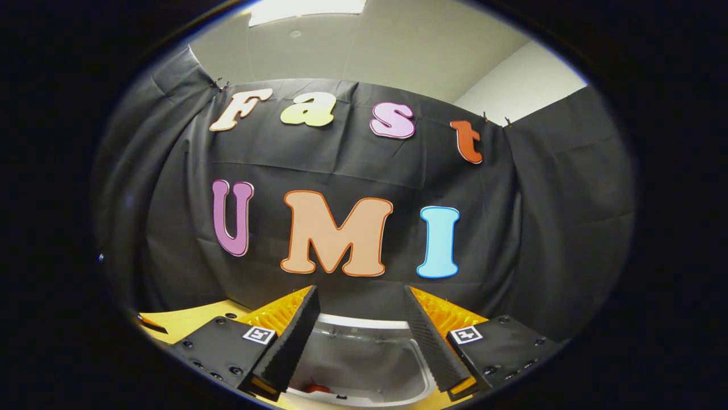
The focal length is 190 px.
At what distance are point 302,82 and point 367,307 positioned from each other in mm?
1147

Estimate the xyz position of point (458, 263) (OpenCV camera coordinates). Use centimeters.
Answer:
(34.4, 22.1, 58.2)

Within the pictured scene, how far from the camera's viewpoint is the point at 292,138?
0.56 m

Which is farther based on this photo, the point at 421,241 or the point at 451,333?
the point at 421,241

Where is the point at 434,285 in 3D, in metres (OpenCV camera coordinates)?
(0.251, 0.307, 0.575)

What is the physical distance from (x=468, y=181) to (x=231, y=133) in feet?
3.40

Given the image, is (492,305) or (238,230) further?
(492,305)

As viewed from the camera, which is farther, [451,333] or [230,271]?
[230,271]

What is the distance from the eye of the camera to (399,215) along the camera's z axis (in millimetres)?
596

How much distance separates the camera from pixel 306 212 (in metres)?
0.54

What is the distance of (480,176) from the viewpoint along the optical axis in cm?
67.3

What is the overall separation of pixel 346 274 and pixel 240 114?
0.88 m

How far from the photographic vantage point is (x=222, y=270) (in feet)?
1.76

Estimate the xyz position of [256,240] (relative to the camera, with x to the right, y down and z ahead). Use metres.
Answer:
(-0.373, 0.112, 0.526)

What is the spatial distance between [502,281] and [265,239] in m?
0.97

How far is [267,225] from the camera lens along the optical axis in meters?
0.53

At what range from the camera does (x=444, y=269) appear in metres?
0.58

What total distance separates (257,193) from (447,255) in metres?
0.71

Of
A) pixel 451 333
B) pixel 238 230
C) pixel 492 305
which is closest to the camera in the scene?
pixel 451 333

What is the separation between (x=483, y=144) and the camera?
0.72 meters

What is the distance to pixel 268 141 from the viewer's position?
0.55 metres

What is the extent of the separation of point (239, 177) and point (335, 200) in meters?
0.37

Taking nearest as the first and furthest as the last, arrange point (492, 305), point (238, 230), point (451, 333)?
point (451, 333), point (238, 230), point (492, 305)
